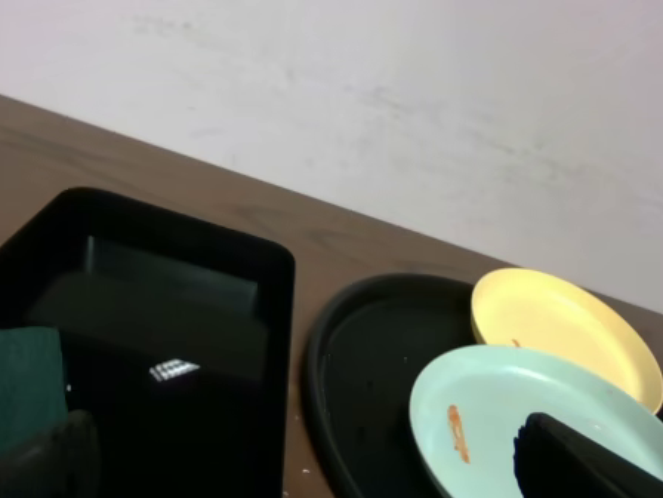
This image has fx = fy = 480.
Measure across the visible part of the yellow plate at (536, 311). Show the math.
Real size ≈ 17.8 cm
Edge pixels: (473, 291), (657, 366)
Apparent size = √((657 − 473)² + (366 − 291)²) = 199 px
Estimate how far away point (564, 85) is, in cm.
54.7
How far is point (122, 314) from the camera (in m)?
0.337
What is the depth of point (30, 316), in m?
0.309
